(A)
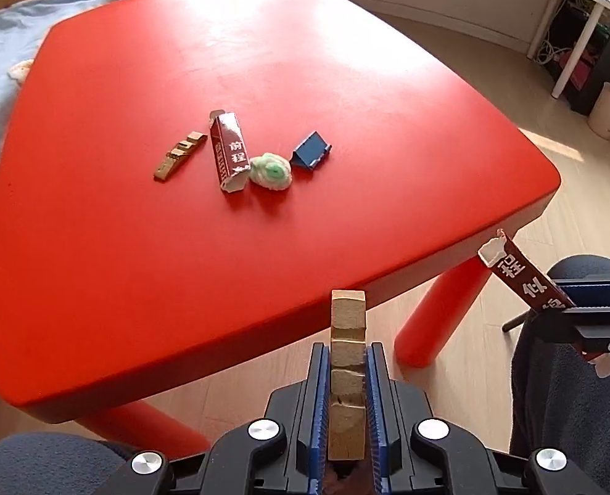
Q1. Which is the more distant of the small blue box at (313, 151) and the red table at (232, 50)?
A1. The red table is further away.

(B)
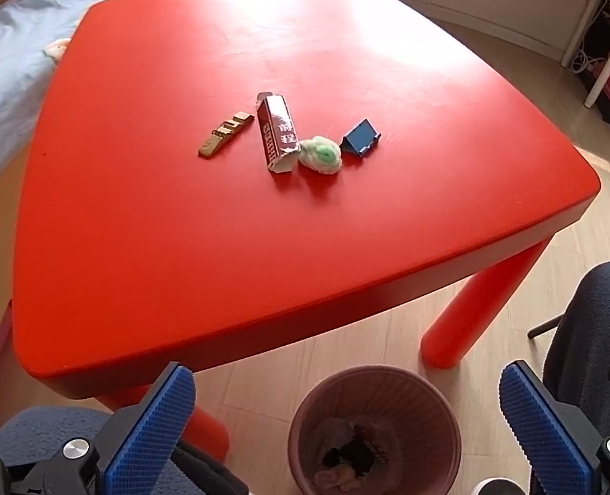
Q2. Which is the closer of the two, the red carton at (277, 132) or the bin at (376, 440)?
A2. The closer one is the red carton.

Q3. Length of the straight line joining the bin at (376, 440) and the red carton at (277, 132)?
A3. The distance is about 508 mm.

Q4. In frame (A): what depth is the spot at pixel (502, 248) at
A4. Roughly 145 mm from the viewpoint.

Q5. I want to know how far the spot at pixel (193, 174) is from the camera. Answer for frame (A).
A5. The spot at pixel (193, 174) sits about 278 mm away.

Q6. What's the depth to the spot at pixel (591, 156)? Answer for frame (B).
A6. Somewhere near 1123 mm.

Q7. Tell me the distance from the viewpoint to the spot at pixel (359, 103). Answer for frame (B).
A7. I'd estimate 323 mm.

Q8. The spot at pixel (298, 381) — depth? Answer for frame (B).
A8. Somewhere near 642 mm.

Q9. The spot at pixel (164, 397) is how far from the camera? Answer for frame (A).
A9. The spot at pixel (164, 397) sits about 618 mm away.

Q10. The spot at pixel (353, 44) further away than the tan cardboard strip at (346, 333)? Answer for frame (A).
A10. yes

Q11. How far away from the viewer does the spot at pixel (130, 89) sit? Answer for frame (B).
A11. About 334 mm from the camera.

